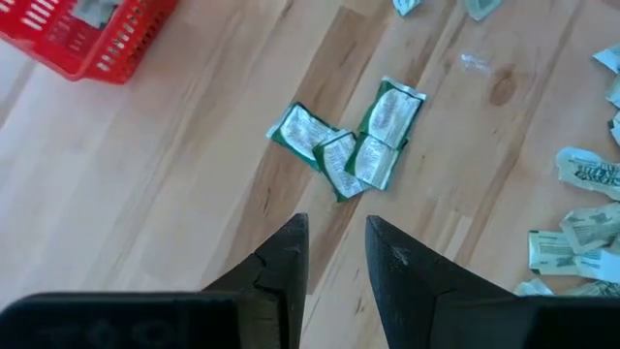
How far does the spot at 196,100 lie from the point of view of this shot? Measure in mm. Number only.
268
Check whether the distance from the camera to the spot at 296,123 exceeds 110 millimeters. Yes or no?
yes
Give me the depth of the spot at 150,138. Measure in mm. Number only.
267
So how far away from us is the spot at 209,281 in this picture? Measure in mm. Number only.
255
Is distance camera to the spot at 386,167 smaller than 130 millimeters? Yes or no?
no
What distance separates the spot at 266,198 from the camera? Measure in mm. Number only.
258
